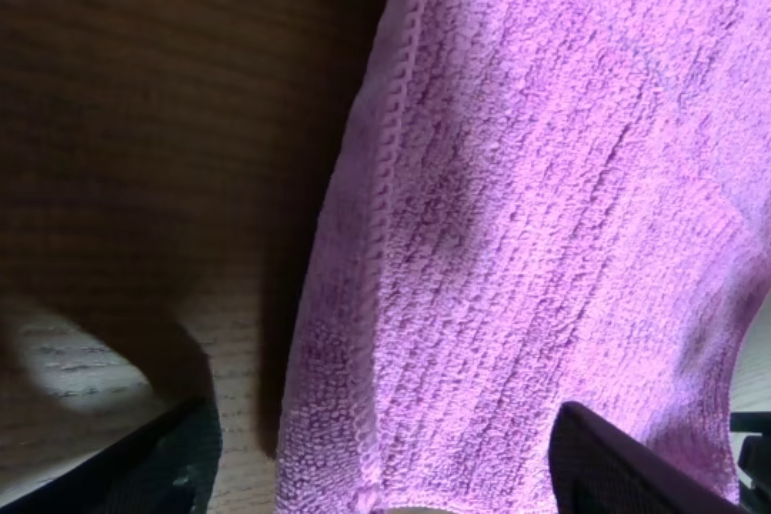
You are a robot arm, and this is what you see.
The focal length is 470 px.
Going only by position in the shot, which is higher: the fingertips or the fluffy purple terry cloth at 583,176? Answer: In the shot, the fluffy purple terry cloth at 583,176 appears higher than the fingertips.
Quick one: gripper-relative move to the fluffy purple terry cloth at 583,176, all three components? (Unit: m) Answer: That's 0.067 metres right, 0.029 metres up and 0.079 metres forward.
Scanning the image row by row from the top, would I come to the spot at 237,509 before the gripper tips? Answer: No.
